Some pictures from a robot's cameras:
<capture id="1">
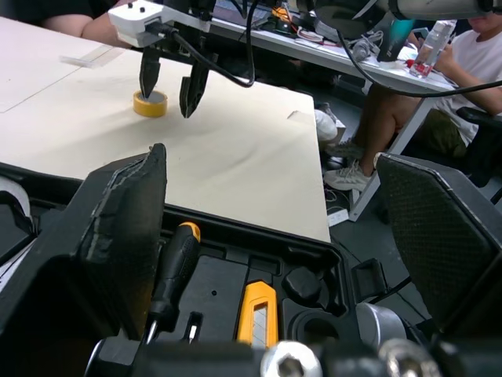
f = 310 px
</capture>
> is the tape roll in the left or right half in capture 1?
Left.
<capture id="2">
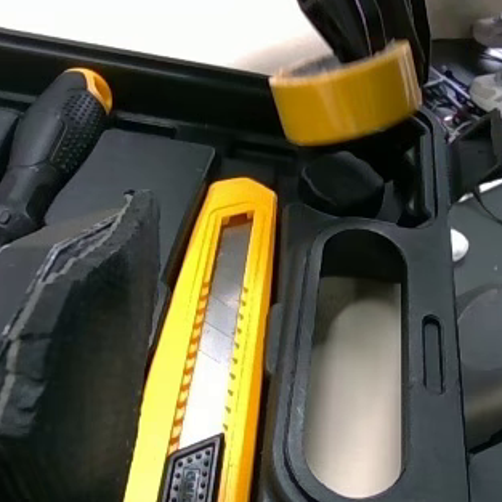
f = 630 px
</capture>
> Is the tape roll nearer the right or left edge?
Right.
